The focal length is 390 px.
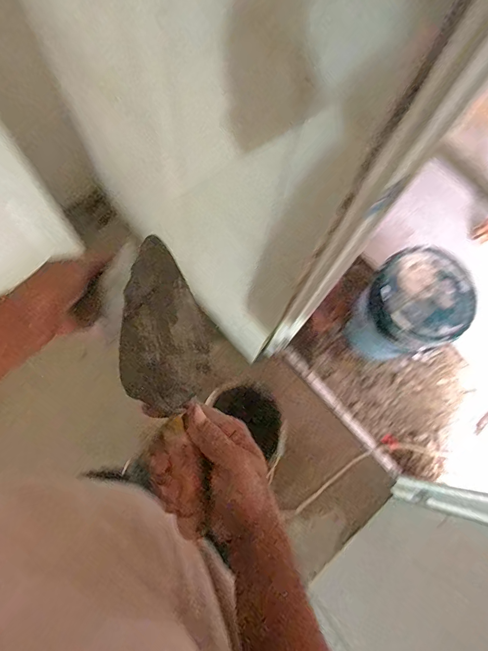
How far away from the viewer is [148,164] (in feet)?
4.157

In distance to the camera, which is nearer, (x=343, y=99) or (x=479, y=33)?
(x=479, y=33)

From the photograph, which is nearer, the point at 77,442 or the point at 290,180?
the point at 77,442

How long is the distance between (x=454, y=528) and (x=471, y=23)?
103.0 centimetres

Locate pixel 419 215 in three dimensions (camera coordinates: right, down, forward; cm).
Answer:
(71.0, -44.6, 159.9)

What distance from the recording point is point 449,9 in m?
0.308

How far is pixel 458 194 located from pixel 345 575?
4.446 ft

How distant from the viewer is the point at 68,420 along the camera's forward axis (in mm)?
430

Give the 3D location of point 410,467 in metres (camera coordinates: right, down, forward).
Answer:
(0.570, 0.486, 1.352)

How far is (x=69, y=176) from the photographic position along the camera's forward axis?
1273 millimetres

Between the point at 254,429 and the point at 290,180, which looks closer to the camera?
the point at 290,180

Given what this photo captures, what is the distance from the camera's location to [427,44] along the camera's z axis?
1.104ft

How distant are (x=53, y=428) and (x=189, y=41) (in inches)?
41.94

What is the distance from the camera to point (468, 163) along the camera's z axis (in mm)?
1390

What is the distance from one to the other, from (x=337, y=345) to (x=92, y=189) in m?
1.014

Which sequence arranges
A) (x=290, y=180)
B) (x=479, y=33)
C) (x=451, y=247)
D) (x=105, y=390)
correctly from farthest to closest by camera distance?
1. (x=451, y=247)
2. (x=290, y=180)
3. (x=105, y=390)
4. (x=479, y=33)

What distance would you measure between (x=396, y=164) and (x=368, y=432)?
1.087 meters

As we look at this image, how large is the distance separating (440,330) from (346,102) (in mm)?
877

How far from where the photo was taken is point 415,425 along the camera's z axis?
4.521 ft

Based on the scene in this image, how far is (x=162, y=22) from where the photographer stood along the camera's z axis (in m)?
1.002

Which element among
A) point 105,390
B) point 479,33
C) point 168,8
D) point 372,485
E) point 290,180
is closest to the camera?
point 479,33

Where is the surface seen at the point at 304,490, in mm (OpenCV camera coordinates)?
(204, 557, 1326)

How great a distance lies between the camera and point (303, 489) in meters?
1.328
